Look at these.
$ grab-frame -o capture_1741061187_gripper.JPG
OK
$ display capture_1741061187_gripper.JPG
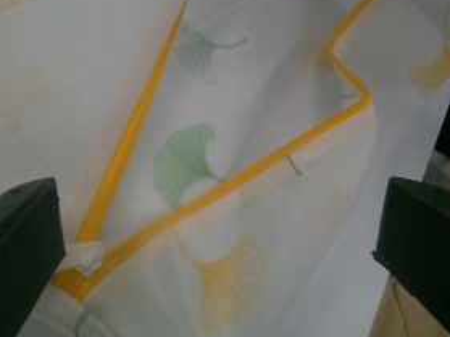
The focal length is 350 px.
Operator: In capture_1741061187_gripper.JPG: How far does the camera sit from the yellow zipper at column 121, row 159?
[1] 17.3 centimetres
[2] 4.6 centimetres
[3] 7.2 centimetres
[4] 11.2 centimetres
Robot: 1
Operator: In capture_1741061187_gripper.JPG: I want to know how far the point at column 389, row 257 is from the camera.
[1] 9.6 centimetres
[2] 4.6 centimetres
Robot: 1
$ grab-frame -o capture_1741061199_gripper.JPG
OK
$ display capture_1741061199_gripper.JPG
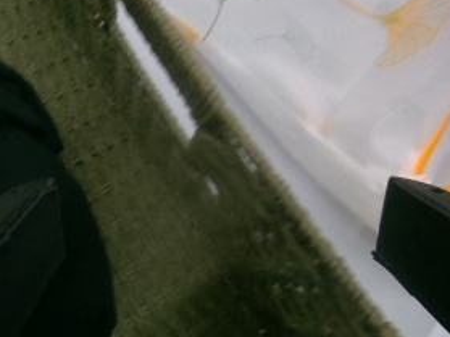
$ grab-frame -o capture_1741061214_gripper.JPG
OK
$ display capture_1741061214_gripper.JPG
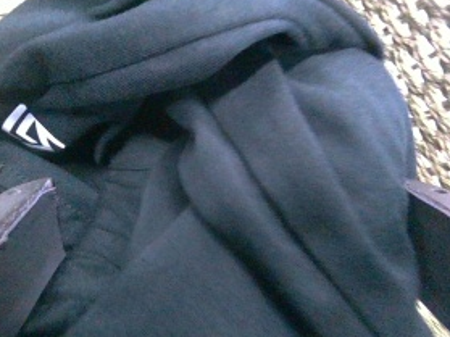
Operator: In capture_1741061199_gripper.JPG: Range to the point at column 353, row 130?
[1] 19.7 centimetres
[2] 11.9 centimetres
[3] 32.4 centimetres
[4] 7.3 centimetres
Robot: 3
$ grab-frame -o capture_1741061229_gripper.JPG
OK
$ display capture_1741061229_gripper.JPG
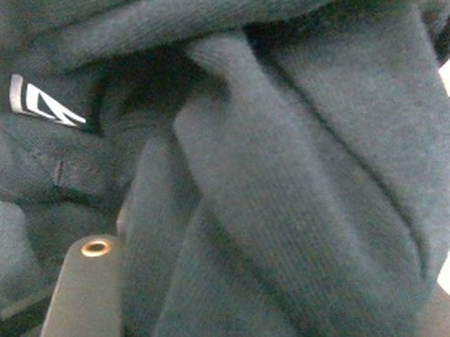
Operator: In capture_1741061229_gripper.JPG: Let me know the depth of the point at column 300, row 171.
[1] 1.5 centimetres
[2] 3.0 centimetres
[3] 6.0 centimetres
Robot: 3
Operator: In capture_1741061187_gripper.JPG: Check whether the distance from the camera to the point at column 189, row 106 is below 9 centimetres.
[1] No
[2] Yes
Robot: 1
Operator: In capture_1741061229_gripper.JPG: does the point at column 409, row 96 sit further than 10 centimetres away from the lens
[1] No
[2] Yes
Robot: 1
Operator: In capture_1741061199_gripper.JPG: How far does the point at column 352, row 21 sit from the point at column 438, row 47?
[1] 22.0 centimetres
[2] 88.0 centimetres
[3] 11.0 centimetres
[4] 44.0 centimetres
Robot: 3
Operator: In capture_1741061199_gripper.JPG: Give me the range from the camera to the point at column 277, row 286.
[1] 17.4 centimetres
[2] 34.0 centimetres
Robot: 1
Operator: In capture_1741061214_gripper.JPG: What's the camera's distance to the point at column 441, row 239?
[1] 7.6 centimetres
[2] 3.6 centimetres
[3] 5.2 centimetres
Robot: 1
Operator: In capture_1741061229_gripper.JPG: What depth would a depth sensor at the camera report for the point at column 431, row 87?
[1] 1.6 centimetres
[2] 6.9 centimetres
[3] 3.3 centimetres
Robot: 2
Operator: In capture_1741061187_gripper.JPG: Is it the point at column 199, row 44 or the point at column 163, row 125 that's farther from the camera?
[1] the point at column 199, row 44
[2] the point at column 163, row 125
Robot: 1
